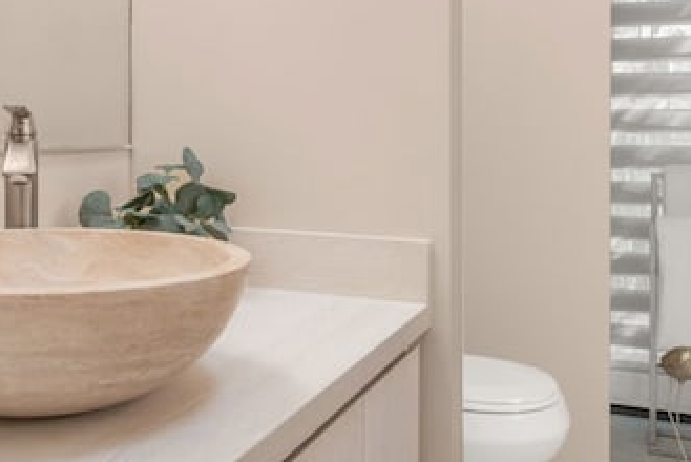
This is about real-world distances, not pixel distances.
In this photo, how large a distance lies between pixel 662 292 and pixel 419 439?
1.70 meters

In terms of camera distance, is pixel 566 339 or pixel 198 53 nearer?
pixel 198 53

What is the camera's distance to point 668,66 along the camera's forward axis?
9.80ft

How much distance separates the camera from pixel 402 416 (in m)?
1.14

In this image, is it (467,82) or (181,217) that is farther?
(467,82)

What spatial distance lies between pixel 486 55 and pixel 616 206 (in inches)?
35.9

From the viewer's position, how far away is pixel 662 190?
2.88m

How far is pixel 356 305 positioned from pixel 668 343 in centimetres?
184

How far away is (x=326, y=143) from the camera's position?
4.16ft

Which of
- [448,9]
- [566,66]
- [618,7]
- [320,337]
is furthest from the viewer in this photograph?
[618,7]

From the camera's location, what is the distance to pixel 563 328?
249cm

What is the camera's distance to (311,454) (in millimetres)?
820

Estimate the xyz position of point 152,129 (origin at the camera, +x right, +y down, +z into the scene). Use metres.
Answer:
(-0.31, -0.17, 1.35)

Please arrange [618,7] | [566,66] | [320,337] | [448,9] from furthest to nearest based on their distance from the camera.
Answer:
[618,7] → [566,66] → [448,9] → [320,337]

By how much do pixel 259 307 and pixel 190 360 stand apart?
44 centimetres

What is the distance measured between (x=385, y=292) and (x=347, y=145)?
219mm

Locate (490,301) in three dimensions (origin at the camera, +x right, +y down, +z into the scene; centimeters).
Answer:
(41, 20, 256)

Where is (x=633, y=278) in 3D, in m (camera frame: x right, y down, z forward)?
(0.96, 0.15, 3.10)

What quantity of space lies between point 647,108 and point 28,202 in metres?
2.47

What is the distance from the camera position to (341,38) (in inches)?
48.9

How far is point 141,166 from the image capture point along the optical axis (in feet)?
4.47

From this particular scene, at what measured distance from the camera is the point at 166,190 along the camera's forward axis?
130cm

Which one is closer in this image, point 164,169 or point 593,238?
point 164,169
